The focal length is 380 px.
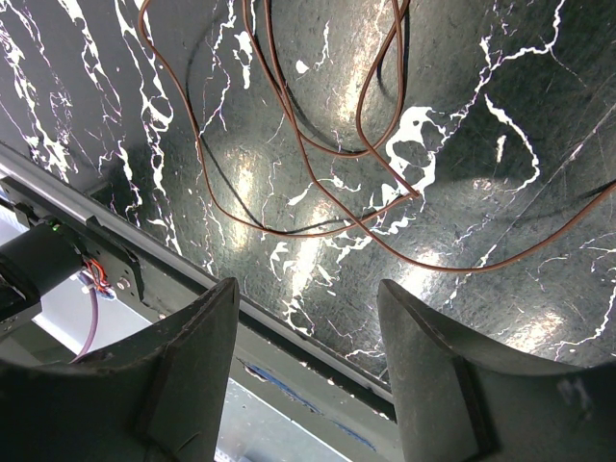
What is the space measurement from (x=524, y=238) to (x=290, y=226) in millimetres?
128

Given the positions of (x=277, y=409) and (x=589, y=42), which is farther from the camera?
(x=277, y=409)

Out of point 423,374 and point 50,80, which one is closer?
point 423,374

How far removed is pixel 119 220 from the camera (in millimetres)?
347

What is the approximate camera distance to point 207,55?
0.623 ft

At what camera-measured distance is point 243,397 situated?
0.44 m

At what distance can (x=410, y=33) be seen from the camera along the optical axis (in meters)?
0.14

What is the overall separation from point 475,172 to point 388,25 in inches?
2.68

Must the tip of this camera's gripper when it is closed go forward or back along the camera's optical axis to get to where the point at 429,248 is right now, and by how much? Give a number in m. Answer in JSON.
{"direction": "forward", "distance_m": 0.042}

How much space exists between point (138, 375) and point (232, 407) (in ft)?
1.55

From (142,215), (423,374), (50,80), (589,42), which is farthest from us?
(142,215)

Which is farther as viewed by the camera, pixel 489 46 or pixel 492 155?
pixel 492 155

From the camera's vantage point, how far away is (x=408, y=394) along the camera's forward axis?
103 mm

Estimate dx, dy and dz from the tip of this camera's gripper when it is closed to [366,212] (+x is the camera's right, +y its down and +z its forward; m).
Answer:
(0.030, -0.031, 0.048)

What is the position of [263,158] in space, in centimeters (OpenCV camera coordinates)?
(-2.7, -4.3, 21.2)

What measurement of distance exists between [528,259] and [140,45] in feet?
0.75

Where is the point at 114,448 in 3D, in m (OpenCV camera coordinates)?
(-0.032, 0.035, 0.060)

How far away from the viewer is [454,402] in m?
0.07

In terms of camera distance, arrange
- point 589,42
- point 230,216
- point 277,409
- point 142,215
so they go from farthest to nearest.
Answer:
point 277,409 → point 142,215 → point 230,216 → point 589,42

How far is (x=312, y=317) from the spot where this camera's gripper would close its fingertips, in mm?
137

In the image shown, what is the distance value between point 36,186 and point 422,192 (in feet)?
1.34

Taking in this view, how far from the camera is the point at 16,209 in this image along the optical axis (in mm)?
408

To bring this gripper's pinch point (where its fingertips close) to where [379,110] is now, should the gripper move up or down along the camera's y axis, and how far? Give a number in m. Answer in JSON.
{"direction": "up", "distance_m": 0.073}

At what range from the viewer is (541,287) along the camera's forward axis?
17.2 cm

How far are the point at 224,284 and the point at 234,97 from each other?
0.11m

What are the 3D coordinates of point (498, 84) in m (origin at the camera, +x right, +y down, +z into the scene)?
(0.067, -0.054, 0.134)

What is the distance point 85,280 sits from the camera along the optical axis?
48.0cm
